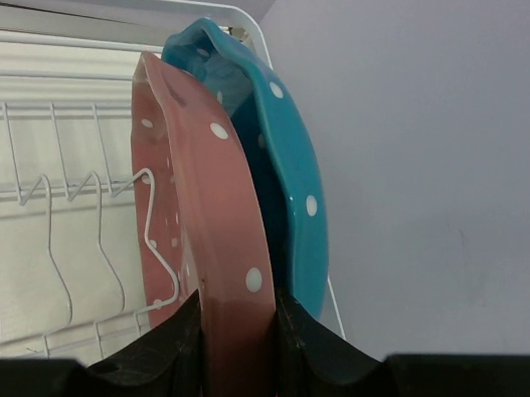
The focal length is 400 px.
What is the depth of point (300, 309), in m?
0.114
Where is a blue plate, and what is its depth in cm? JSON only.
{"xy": [259, 106], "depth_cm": 14.6}
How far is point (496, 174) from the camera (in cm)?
23.3
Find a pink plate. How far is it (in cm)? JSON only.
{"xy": [206, 225], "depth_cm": 11.1}
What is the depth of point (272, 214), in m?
0.149
